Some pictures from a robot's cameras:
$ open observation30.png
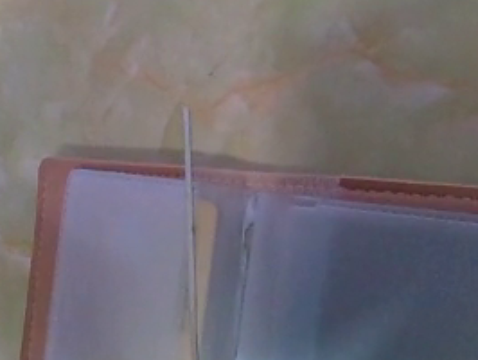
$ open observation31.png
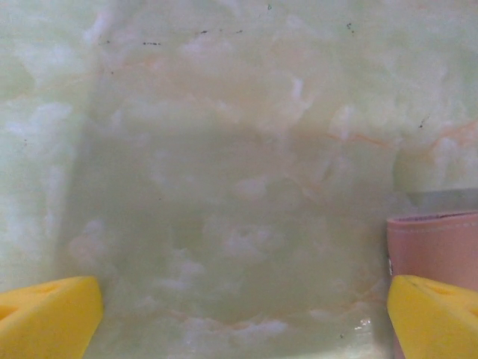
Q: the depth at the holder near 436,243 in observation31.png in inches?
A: Around 3.6 inches.
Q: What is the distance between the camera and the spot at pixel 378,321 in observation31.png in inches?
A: Roughly 4.1 inches from the viewpoint.
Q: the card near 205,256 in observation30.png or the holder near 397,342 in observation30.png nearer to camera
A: I'd say the holder.
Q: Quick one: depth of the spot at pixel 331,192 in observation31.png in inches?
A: 4.0 inches or so.
